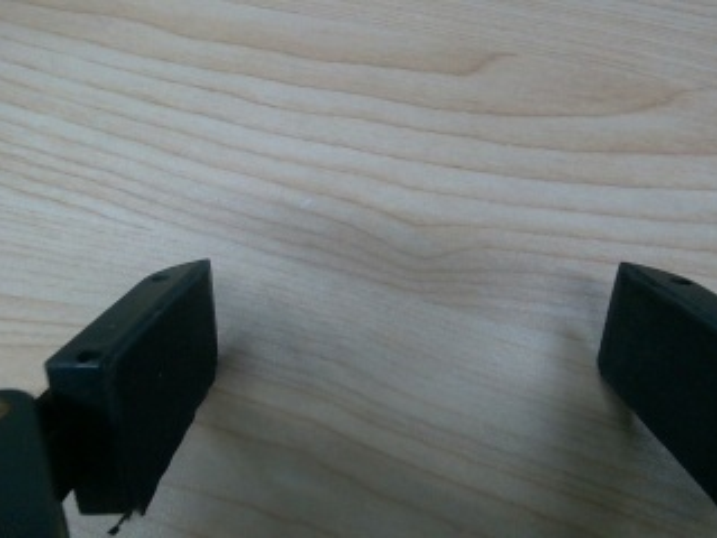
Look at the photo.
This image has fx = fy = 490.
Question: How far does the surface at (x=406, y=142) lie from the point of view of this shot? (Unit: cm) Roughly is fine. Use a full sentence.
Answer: In camera coordinates, the surface at (x=406, y=142) has a depth of 13 cm.

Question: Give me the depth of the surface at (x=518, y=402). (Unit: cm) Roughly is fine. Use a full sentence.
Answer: The distance from the camera to the surface at (x=518, y=402) is 10 cm.

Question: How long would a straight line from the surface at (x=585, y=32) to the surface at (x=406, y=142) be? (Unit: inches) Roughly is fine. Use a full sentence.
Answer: Going straight from the surface at (x=585, y=32) to the surface at (x=406, y=142) covers 3 in.

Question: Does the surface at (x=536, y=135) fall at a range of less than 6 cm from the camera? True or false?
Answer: false

